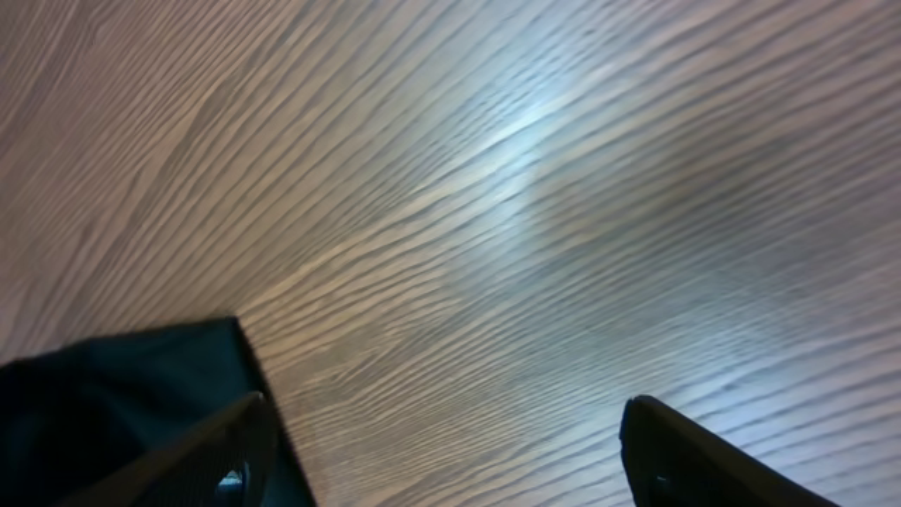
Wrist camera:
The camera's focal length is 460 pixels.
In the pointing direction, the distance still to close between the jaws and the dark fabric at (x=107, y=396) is 0.206 m.
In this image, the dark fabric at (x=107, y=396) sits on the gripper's left.
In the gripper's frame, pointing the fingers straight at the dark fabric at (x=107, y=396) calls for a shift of 0.271 m to the left and 0.183 m down.
